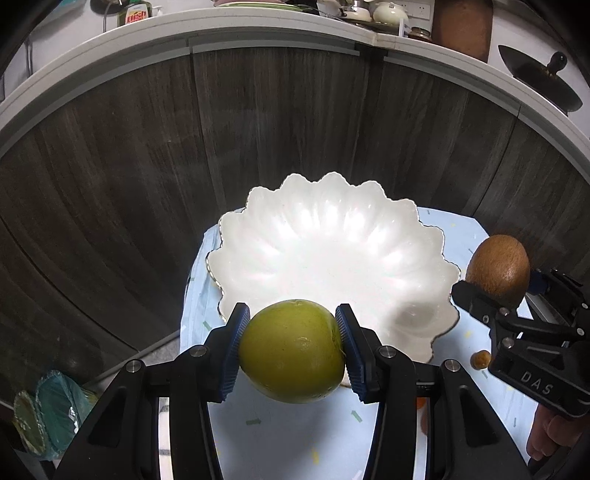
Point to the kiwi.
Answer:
(498, 268)

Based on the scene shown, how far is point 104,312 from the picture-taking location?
1.221 ft

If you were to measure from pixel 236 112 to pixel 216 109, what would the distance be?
0.131 ft

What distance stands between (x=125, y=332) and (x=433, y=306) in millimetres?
662

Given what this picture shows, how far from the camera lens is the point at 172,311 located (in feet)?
1.752

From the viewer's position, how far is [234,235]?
0.257 m

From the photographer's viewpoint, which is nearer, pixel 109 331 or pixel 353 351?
pixel 353 351

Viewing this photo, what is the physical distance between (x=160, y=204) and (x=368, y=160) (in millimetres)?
554

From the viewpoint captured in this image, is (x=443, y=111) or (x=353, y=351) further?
(x=443, y=111)

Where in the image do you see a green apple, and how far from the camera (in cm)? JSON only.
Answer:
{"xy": [293, 351], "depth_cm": 7.6}

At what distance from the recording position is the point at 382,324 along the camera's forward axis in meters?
0.238

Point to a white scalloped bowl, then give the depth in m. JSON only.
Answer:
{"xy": [332, 244], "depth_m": 0.321}

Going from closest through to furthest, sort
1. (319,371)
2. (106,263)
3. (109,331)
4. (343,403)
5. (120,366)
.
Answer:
(319,371) → (343,403) → (106,263) → (109,331) → (120,366)

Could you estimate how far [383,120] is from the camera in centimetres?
48.9

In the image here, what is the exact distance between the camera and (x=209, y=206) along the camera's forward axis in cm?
42.8

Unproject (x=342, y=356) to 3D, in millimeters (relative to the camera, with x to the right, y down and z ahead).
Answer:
(21, 43, 84)

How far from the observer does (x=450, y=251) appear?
32.5cm

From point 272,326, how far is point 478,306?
12.6 centimetres

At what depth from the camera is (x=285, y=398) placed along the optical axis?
7.7cm

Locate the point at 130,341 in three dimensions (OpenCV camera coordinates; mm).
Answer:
(-453, 254, 481)
